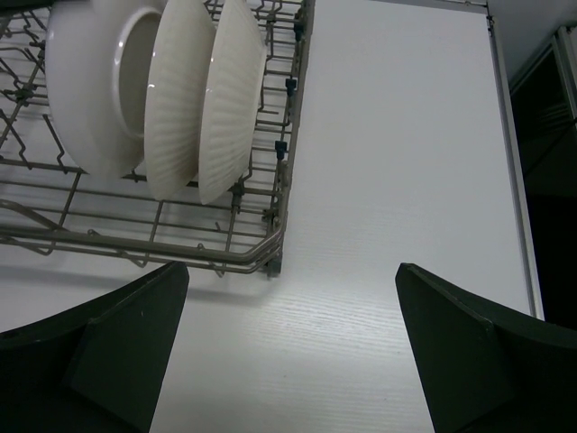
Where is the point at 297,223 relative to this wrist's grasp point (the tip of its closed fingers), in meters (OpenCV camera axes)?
(0.006, -0.019, 0.306)

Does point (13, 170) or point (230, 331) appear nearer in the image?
point (230, 331)

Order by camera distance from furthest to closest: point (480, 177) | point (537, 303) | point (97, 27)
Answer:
point (480, 177) → point (537, 303) → point (97, 27)

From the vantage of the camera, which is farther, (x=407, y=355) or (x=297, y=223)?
(x=297, y=223)

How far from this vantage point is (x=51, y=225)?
41.7 centimetres

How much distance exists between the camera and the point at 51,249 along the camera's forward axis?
41.3cm

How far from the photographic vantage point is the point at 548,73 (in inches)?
28.66

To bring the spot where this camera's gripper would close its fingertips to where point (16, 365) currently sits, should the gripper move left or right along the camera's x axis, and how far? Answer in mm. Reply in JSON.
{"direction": "left", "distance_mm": 45}

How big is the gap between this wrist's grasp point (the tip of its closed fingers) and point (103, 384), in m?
0.08

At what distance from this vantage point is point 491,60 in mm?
580

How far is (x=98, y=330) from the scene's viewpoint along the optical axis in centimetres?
8.4

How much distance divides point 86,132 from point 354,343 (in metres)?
0.34

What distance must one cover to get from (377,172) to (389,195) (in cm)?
3.7

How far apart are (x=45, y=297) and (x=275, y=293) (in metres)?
0.26

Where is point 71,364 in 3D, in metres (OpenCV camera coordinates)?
(-0.047, 0.031, 0.074)

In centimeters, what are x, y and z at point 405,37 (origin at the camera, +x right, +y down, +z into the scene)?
(18.3, -30.5, 58.4)

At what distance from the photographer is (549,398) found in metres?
0.06

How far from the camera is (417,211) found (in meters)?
0.47

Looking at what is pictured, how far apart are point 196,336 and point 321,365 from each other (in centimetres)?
14.5

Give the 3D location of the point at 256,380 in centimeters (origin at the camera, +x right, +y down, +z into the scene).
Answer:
(-4.2, 17.4, 38.6)

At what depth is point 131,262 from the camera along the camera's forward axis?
0.42 metres

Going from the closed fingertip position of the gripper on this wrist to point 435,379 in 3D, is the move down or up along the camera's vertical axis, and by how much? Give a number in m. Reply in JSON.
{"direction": "down", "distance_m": 0.028}

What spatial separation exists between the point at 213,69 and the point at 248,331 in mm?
278

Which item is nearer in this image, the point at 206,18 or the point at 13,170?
the point at 206,18

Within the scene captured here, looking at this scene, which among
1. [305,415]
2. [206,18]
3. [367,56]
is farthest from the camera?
[367,56]

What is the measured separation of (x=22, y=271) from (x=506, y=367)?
49.6cm

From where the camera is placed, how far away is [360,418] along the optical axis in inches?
14.91
